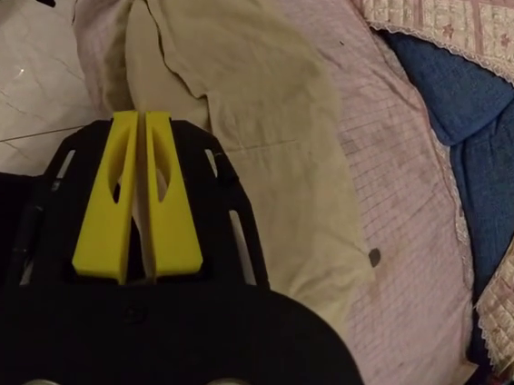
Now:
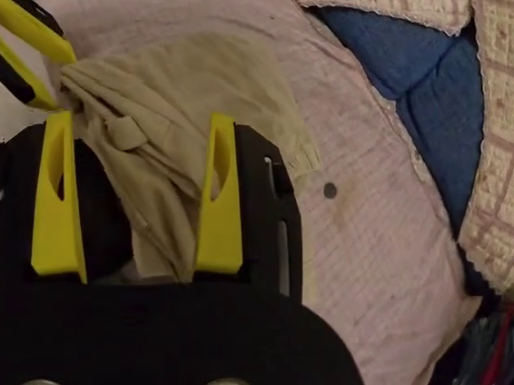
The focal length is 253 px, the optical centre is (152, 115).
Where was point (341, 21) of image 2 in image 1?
[411, 52]
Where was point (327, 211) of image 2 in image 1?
[366, 280]
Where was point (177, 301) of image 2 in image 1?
on the gripper
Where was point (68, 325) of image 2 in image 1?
on the gripper
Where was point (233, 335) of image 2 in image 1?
on the gripper
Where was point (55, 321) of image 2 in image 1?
on the gripper
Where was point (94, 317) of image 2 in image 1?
on the gripper
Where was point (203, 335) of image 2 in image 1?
on the gripper
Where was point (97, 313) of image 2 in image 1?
on the gripper
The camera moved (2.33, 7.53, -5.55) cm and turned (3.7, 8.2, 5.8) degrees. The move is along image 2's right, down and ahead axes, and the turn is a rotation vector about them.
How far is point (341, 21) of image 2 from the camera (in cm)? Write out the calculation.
Match in image 1: (411, 52)
Lens distortion: too large to triangulate
Depth by eye ≈ 55.1 cm
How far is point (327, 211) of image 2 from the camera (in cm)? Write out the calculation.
Match in image 1: (366, 280)
Lens distortion: too large to triangulate
Depth by eye ≈ 32.3 cm
